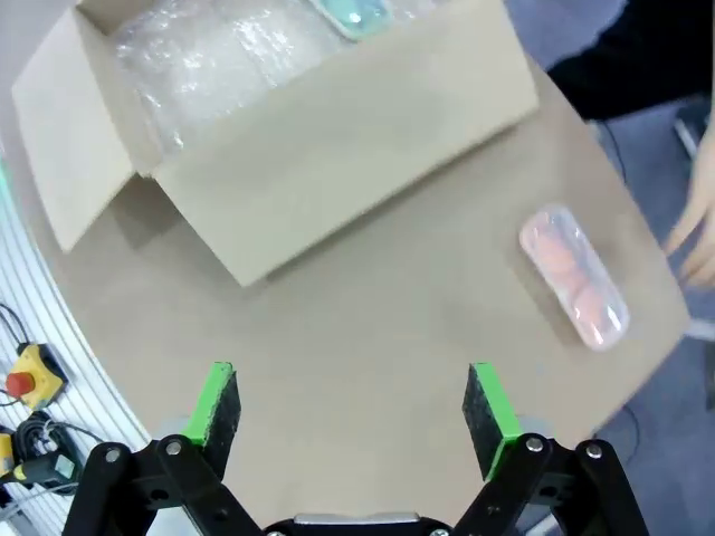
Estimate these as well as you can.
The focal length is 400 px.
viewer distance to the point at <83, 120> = 27.9 cm.
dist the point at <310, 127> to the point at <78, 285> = 31.5 cm.
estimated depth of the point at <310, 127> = 30.2 cm.
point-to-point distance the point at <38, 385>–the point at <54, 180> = 37.2 cm.
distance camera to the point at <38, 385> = 46.3 cm.
